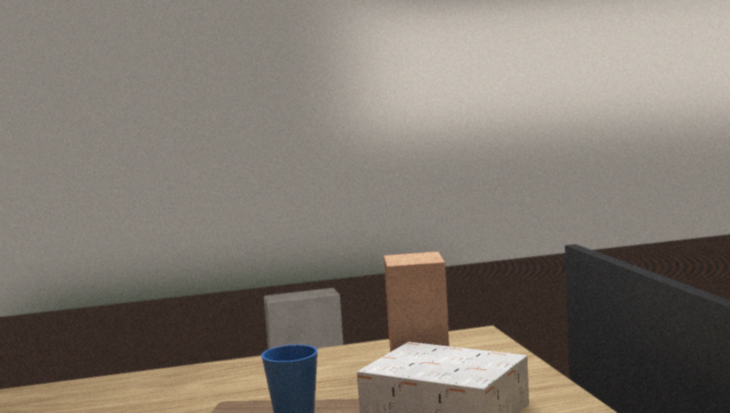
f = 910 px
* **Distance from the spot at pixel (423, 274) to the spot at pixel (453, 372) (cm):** 17.6
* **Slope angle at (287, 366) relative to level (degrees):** 83
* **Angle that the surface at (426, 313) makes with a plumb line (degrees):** 0
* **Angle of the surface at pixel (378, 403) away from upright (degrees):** 0
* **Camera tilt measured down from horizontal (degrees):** 8
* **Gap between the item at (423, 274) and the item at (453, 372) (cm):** 1.1
